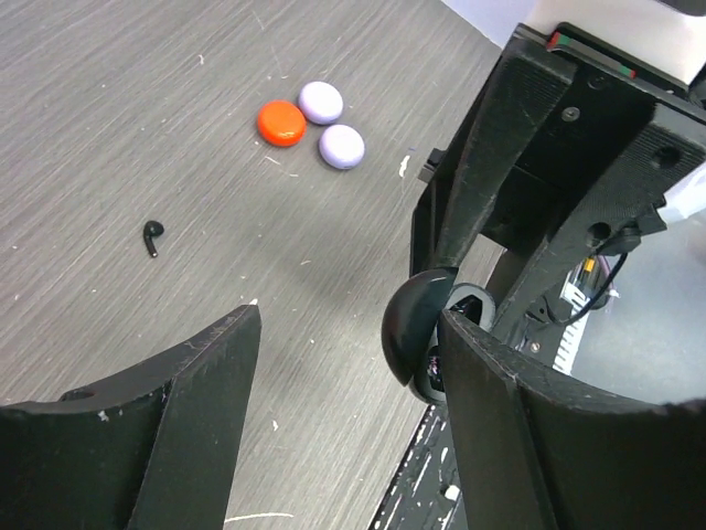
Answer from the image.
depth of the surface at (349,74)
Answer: 20.2 inches
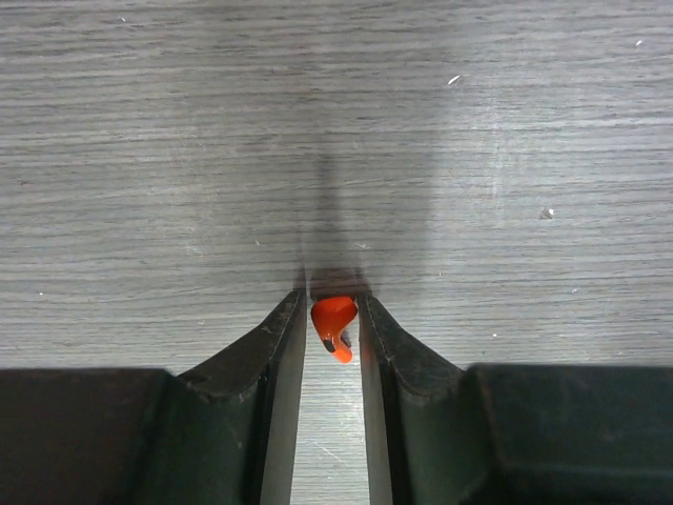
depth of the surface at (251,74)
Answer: 4.4 inches
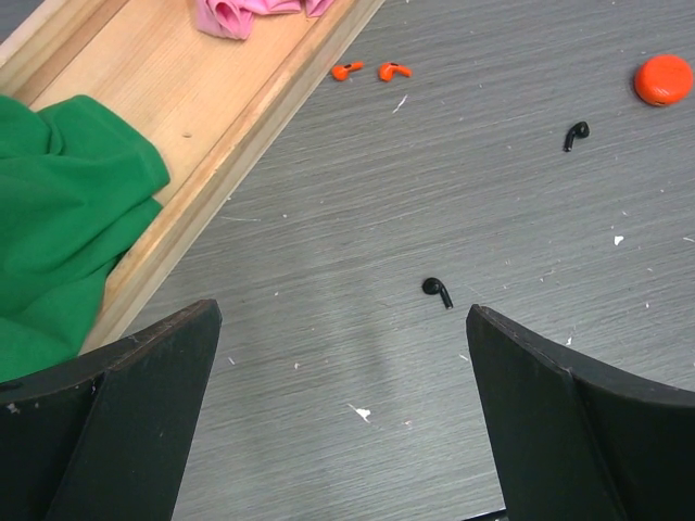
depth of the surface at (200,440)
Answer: 14.0 inches
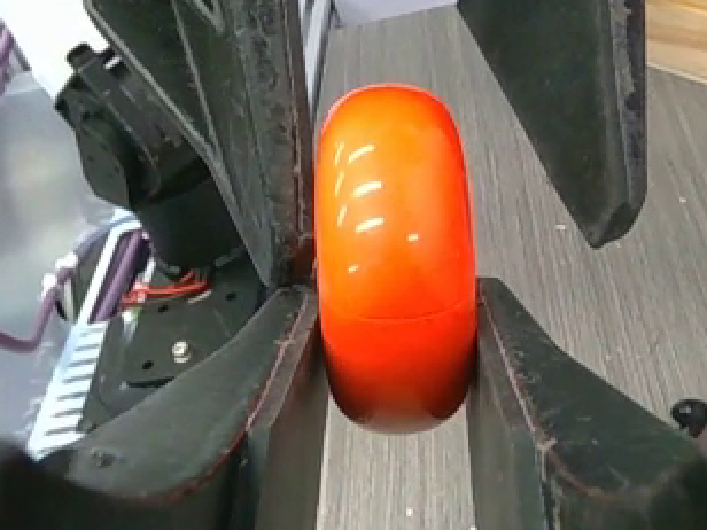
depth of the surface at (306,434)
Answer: 4.6 inches
